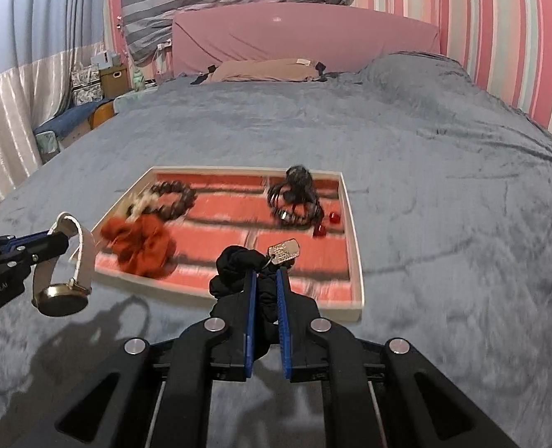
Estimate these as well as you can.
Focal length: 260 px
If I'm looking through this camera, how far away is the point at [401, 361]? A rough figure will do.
About 2 inches.
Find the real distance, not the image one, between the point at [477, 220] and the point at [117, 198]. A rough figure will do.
About 24 inches.
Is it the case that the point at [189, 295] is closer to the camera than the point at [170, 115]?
Yes.
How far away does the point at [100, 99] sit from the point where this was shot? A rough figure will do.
About 58 inches.
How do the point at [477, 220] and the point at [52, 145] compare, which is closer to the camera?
The point at [477, 220].
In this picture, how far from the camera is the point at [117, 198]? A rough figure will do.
About 15 inches.
